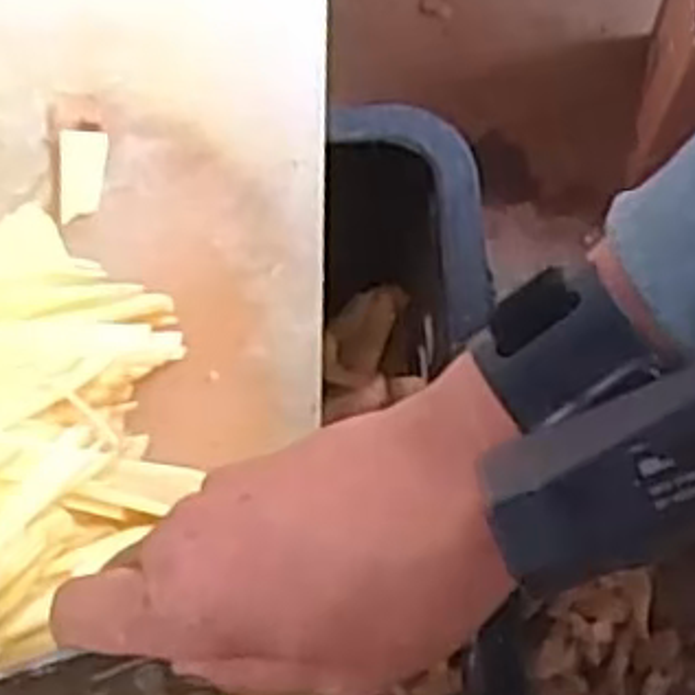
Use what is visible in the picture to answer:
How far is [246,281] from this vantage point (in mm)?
471

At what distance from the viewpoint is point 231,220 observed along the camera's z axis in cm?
48.0

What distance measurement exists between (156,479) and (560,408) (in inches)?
7.03

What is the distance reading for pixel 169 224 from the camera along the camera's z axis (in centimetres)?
48.1

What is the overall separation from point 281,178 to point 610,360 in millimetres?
226

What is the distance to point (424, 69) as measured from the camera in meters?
0.844

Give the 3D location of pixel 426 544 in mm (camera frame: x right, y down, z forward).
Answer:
(19, 48, 303)

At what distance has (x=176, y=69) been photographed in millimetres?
510

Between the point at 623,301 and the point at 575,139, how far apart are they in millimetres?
536

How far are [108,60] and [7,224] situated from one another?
82mm

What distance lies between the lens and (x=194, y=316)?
46.5 cm

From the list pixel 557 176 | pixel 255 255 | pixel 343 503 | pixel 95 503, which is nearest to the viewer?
pixel 343 503

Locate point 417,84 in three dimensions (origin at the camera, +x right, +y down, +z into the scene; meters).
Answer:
(0.045, -0.169, 0.838)

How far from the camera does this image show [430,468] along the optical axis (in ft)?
1.001

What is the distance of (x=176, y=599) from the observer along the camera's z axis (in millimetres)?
307

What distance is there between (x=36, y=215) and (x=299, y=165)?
101mm

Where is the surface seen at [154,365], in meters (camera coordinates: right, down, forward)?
(-0.070, 0.006, 0.454)

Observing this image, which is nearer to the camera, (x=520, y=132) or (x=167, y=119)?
(x=167, y=119)

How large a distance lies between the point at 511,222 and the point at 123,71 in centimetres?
32.9

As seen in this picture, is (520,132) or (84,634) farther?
(520,132)

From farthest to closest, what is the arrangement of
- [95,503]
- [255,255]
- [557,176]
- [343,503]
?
[557,176] → [255,255] → [95,503] → [343,503]

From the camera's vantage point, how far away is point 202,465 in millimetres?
443

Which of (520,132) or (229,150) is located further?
(520,132)
